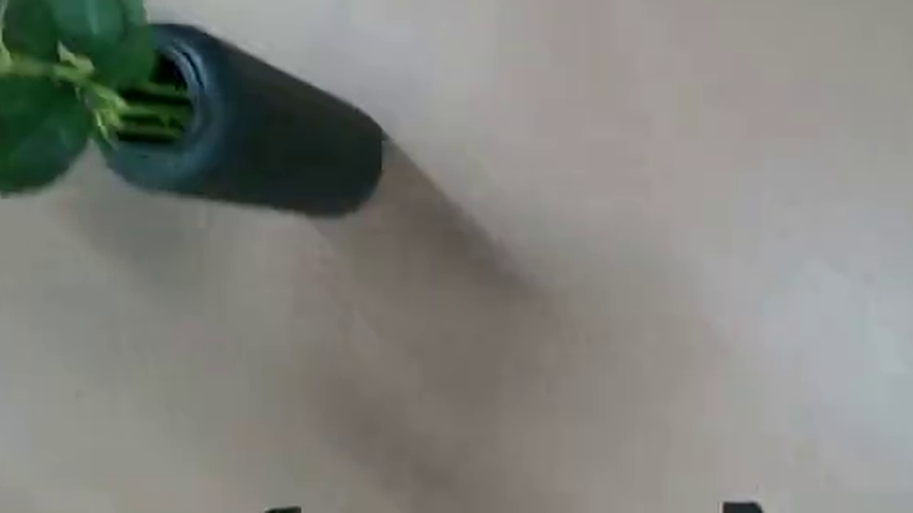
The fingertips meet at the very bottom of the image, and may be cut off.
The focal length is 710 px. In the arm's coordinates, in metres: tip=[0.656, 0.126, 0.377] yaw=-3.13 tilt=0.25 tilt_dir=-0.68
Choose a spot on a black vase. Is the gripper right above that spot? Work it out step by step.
Black vase: at (271, 139)
Spot straight below the gripper: (646, 355)
Error right in the image ≈ -0.201 m
Error up in the image ≈ 0.135 m
Image right, in the arm's axes = (cos(yaw), sin(yaw)) = (cos(-3.13), sin(-3.13)) = (-1.000, -0.012)
Image up, in the arm's axes = (-sin(yaw), cos(yaw)) = (0.012, -1.000)
Move = error right · image right + error up · image up = -0.201 · (-1.000, -0.012) + 0.135 · (0.012, -1.000) = (0.203, -0.133) m
Target = tip + move = (0.656, 0.126) + (0.203, -0.133) = (0.859, -0.007) m
Length of the move = √(0.203² + (-0.133)²) = 0.243 m
Lined up (within 0.02 m)? 0.243 ≥ 0.02, so no
